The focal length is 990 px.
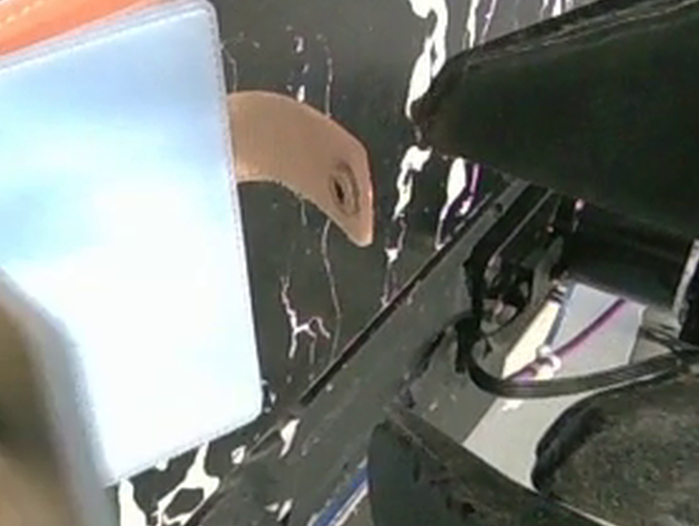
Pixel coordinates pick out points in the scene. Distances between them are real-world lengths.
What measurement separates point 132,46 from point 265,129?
5.3 cm

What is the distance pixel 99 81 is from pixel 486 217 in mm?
270

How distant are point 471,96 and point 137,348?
7.7 centimetres

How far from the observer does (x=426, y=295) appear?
1.249 ft

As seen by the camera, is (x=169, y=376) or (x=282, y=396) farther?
(x=282, y=396)

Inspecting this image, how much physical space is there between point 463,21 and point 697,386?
0.240 m

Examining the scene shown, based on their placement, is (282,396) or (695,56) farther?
(282,396)

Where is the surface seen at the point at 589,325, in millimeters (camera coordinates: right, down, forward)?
(133, 36, 586)

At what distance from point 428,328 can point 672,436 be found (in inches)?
11.60

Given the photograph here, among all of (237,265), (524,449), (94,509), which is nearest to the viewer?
(94,509)

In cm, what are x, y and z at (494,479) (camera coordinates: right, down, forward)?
(1.5, 2.4, 11.1)

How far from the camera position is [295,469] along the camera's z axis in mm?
329

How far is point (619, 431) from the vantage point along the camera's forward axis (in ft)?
0.334

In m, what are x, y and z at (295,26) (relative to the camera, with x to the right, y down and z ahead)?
(-0.013, -0.057, 0.240)

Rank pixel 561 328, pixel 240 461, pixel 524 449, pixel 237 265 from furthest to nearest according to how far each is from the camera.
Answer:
pixel 524 449, pixel 561 328, pixel 240 461, pixel 237 265

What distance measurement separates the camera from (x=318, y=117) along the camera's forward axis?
0.652 feet

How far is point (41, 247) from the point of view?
0.532 ft

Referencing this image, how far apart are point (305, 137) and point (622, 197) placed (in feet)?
0.206

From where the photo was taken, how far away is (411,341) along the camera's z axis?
383mm

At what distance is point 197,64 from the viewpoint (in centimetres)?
16.7

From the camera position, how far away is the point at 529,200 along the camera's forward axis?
44.1cm

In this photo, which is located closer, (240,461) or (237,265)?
(237,265)

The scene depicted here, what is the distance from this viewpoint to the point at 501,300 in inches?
17.30
